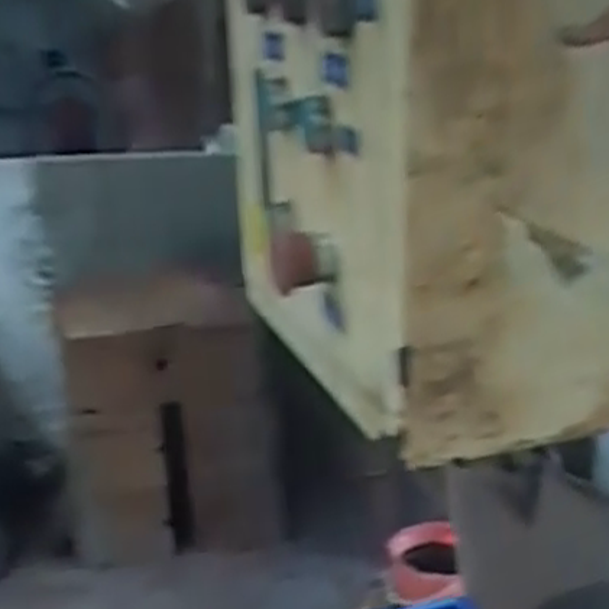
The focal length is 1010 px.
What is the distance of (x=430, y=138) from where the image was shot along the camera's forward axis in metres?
0.471

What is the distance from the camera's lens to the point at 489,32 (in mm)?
463

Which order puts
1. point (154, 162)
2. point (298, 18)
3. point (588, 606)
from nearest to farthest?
point (298, 18) < point (588, 606) < point (154, 162)

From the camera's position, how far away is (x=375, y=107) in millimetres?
488

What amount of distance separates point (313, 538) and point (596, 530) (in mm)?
1681

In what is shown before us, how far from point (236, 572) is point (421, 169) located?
74.30 inches

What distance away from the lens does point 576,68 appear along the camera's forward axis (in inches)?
19.24

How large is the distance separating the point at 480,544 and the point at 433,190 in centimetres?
38.3

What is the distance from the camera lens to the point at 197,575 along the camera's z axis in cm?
221.6

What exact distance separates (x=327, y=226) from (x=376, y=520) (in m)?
1.741

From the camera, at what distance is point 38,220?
2.404 meters

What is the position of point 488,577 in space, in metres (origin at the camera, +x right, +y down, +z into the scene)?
(0.144, 0.215, 0.771)

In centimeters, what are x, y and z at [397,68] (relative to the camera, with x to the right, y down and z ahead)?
(4.2, -10.4, 46.9)

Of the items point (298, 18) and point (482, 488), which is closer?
point (298, 18)

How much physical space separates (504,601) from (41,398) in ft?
5.784

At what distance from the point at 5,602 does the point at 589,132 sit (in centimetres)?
197.3

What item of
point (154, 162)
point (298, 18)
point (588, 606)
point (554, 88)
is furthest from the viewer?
point (154, 162)

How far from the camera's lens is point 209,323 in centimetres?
210.9

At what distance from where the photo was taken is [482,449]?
20.65 inches

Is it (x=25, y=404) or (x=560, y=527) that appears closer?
(x=560, y=527)

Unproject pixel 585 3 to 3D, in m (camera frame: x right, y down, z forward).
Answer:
(0.132, -0.140, 0.484)

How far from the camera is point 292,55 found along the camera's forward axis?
58.9 centimetres

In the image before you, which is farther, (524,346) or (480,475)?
(480,475)
